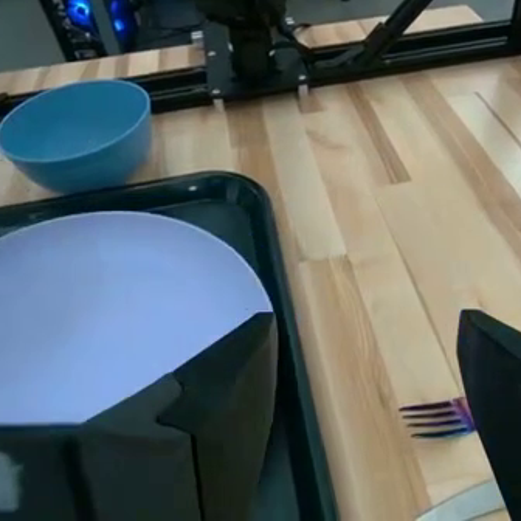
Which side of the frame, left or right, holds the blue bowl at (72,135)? Left
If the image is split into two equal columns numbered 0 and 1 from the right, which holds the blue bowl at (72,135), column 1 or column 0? Column 1
